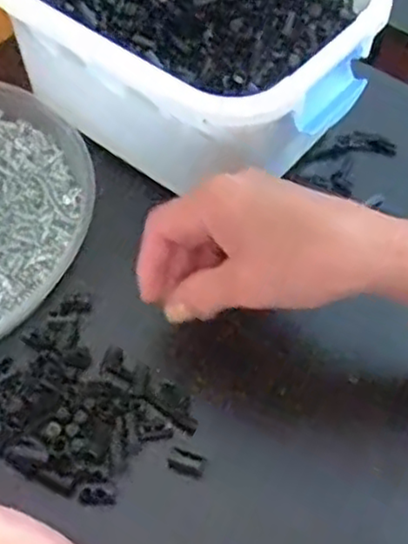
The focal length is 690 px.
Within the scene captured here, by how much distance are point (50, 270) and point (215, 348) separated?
12.5cm

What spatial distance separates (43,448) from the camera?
1.244 feet

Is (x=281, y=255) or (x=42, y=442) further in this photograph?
(x=42, y=442)

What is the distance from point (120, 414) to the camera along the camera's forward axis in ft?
1.30

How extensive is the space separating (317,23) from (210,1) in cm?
9.2

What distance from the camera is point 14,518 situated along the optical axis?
0.29 metres

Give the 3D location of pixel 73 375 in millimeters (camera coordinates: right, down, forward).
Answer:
(-74, 58, 411)

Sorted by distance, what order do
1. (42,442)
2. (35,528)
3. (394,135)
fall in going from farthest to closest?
1. (394,135)
2. (42,442)
3. (35,528)

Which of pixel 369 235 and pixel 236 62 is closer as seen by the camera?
pixel 369 235

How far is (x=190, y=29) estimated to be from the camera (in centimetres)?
50.6

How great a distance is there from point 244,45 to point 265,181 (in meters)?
0.16

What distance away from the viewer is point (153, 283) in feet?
1.28

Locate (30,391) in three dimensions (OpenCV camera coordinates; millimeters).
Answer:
(-95, 65, 399)

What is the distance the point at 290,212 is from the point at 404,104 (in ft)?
0.81

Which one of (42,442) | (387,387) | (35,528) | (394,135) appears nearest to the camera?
(35,528)

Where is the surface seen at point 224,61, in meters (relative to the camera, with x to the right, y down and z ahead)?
(0.015, -0.150, 0.477)

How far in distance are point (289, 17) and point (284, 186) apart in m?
0.17

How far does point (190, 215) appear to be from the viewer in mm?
355

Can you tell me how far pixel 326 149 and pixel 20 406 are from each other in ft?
0.95

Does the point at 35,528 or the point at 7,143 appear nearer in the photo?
the point at 35,528

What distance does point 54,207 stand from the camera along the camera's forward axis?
46.8 cm

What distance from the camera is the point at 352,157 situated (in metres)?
0.53

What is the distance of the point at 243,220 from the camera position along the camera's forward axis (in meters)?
0.35
